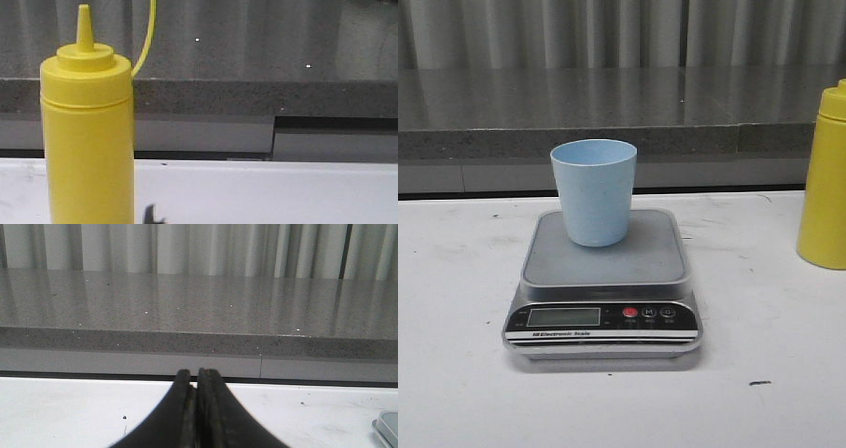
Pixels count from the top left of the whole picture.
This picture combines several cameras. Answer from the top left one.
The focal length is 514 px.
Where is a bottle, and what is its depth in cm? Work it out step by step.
Position in the image: (88, 154)
Opposite edges: (42, 116), (134, 127)
Size in the image = √((134 - 42)² + (127 - 116)²) = 93 px
Actual size ≈ 6.0 cm
Distance from the camera = focal length · actual size / size in the image = 514 · 6.0 / 93 = 33.2 cm
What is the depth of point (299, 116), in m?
0.543
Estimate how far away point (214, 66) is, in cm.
56.4
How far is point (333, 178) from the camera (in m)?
0.524
